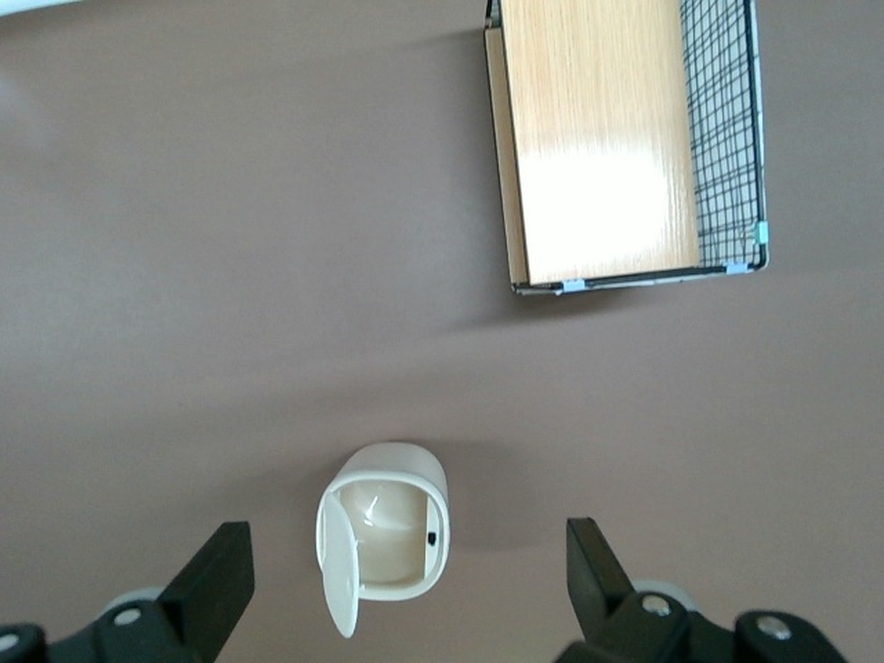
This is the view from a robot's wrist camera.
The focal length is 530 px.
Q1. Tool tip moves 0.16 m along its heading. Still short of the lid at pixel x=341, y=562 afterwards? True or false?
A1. true

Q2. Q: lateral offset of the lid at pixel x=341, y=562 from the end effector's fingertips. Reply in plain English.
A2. Measured sideways from the fingers, the position of the lid at pixel x=341, y=562 is 97 mm left.

